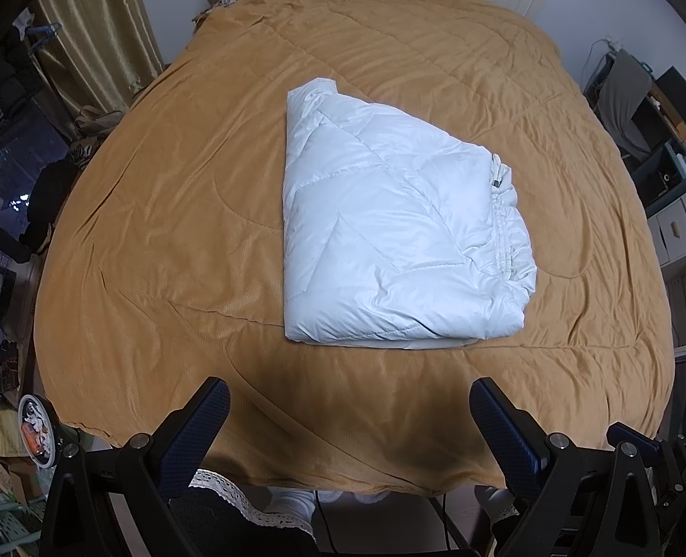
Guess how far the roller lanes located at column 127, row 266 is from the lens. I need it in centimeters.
Roller lanes not visible.
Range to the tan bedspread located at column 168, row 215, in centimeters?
37.9
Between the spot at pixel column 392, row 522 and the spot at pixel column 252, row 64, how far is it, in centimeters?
129.9
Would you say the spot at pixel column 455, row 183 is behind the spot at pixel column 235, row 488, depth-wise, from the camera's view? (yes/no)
Yes.
